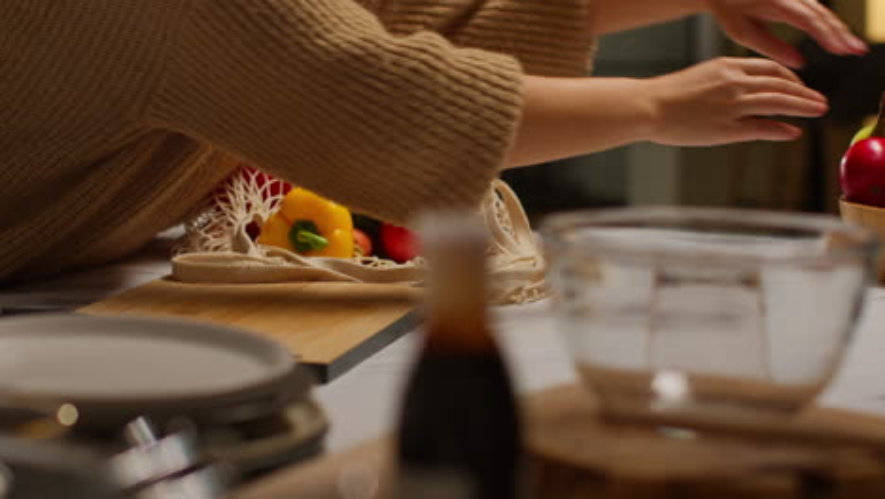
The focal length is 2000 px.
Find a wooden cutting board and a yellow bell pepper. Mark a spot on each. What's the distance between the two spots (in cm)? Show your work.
Wooden cutting board: at (286, 316), depth: about 157.5 cm
Yellow bell pepper: at (311, 225), depth: about 191.5 cm
Difference across the image: about 7.6 cm
Depth difference = 191.5 - 157.5 = 34.0 cm
Total distance = sqrt(difference across the image^2 + depth difference^2) = sqrt(7.6^2 + 34.0^2) = 34.8 cm
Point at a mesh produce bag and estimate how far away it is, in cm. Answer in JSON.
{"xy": [271, 263], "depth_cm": 172.7}
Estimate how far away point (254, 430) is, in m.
1.151
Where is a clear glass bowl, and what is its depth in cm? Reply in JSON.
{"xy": [704, 303], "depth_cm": 115.4}
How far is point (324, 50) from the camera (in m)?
1.562
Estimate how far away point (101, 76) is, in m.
1.655
